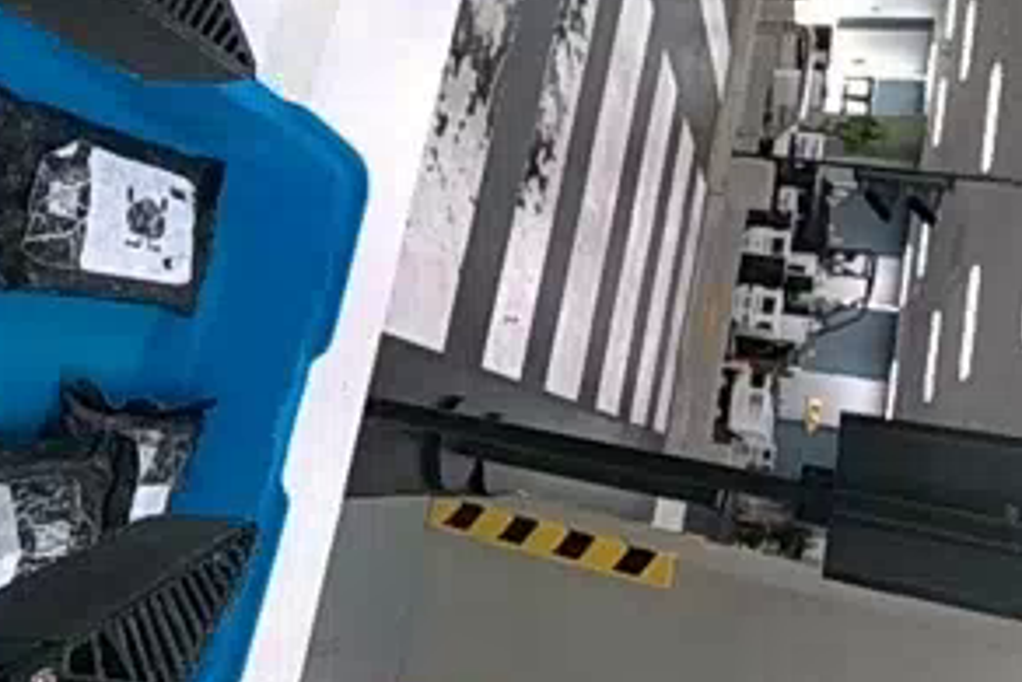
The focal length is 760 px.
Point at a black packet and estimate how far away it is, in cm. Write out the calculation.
Position in the image: (82, 201)
Edges: (62, 291), (88, 125)
Size in pixels = √((88 - 62)² + (291 - 125)²) = 168 px
Physical size ≈ 7.5 cm
Distance = focal length · physical size / size in pixels = 760 · 7.5 / 168 = 33.9 cm
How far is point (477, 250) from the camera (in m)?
2.55
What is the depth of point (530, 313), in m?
3.06
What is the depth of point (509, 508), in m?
2.50
